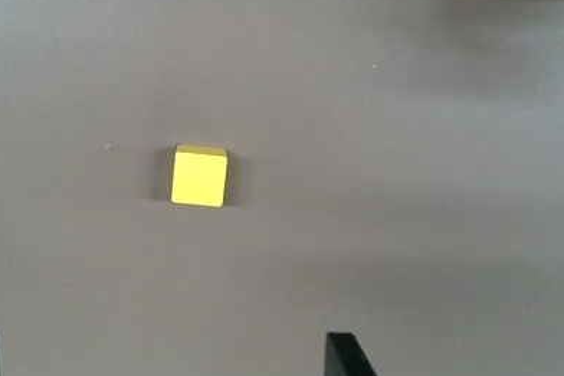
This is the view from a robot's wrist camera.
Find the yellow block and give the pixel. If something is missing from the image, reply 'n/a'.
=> column 200, row 176
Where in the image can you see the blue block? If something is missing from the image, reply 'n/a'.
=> n/a
